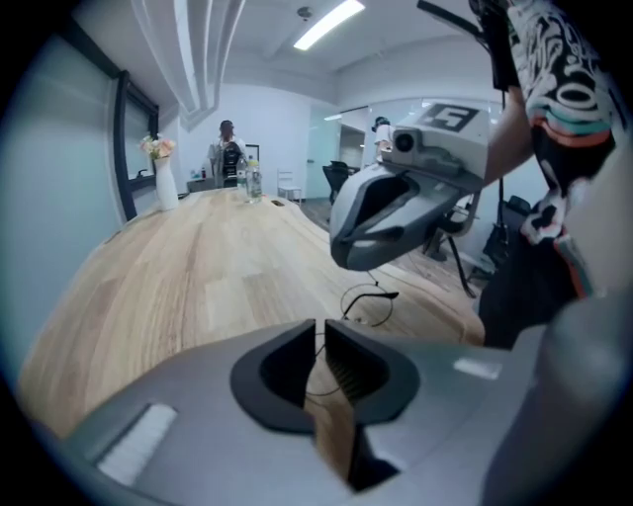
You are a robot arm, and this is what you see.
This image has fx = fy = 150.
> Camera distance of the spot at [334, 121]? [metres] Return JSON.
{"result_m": 3.13}
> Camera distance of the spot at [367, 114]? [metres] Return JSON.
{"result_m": 2.69}
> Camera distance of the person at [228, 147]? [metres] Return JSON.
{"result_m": 1.42}
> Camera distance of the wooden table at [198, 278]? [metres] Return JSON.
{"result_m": 0.19}
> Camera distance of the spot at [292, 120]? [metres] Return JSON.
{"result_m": 2.66}
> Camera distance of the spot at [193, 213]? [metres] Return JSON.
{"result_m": 0.46}
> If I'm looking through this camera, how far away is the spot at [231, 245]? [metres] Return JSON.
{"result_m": 0.29}
